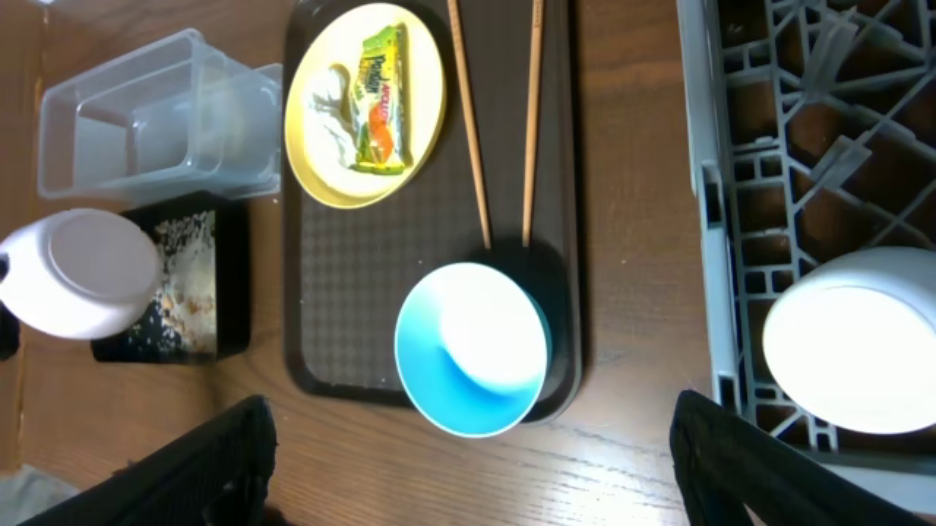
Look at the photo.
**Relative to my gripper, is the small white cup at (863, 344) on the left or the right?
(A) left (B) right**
B

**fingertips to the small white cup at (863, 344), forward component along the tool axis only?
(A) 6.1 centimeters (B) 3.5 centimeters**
A

